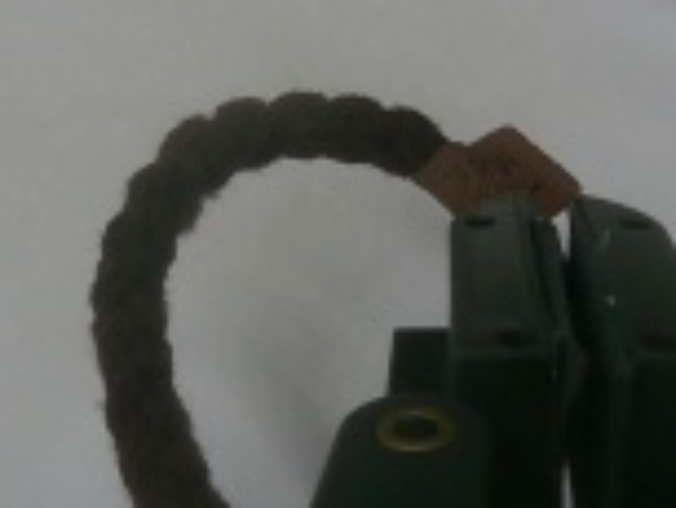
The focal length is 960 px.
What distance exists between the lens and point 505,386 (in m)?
0.075

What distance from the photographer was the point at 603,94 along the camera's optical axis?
0.191 meters

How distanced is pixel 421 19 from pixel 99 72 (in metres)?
0.070

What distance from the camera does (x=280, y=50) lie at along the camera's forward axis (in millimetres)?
207

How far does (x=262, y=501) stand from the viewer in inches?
6.35

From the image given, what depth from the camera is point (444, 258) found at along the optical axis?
0.584ft

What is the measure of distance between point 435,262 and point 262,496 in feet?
0.168

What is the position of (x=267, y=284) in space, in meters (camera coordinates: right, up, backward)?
(-0.012, -0.006, -0.181)

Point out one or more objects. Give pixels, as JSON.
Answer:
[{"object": "braided ring", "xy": [161, 298]}]

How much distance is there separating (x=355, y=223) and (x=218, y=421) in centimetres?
4.5

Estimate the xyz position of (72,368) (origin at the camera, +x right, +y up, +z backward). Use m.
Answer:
(-0.046, -0.020, -0.178)

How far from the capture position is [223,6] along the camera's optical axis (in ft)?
0.708

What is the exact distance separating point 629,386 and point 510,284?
0.018 metres

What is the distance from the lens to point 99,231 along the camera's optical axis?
19.2 centimetres

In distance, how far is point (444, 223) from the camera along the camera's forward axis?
18.2cm
